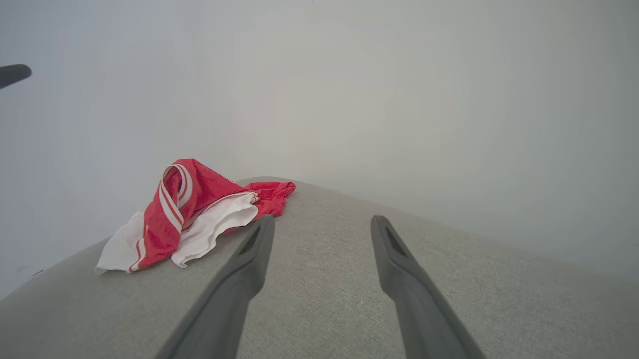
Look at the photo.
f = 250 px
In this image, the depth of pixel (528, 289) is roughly 23.7cm.
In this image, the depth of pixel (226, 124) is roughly 86.1cm.
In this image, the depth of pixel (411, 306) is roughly 6.9cm.
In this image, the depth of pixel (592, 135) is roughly 32.5cm.
